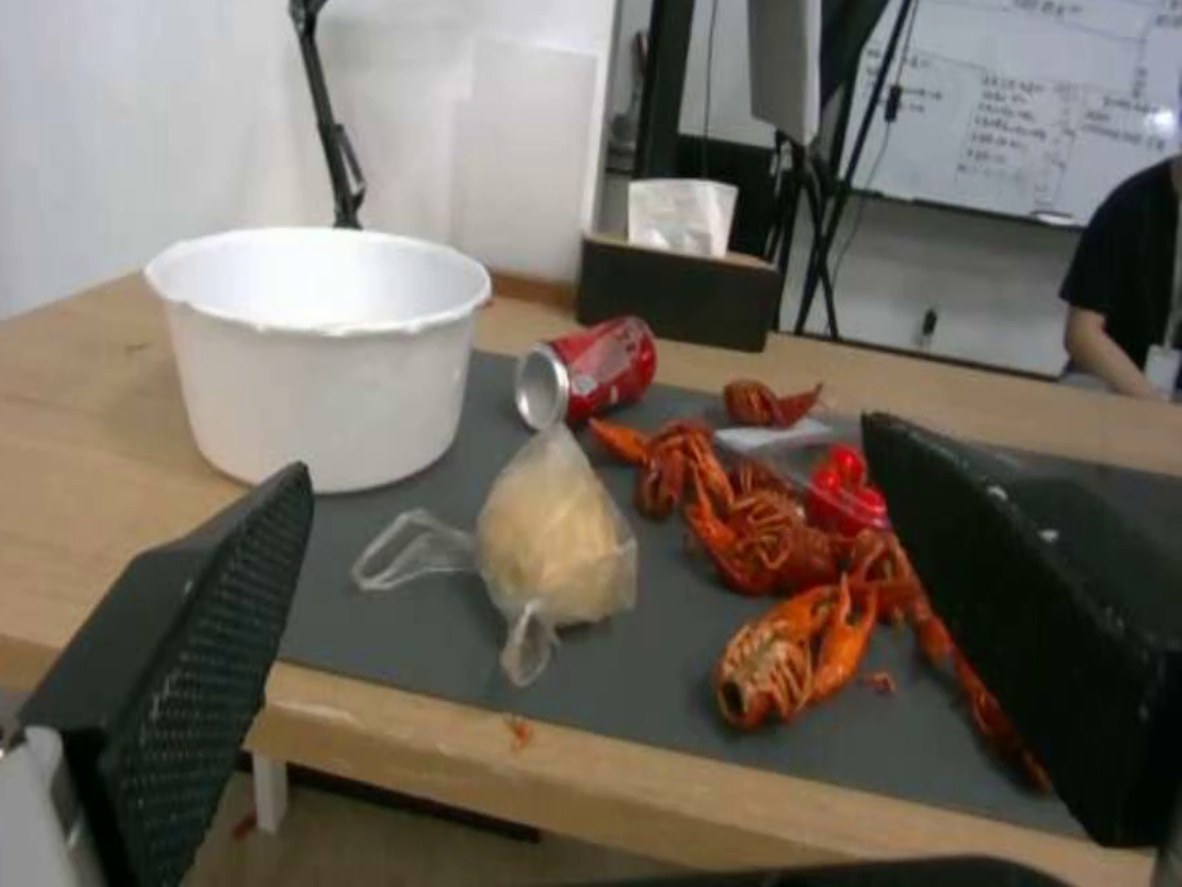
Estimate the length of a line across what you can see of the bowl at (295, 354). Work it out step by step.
Physical span ~ 18.9 cm
Edges: (169, 337), (466, 379)
Span in the image = sqrt((466 - 169)**2 + (379 - 337)**2) = 300 px
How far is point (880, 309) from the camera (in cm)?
283.0
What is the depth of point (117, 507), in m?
0.404
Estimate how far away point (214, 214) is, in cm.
94.8
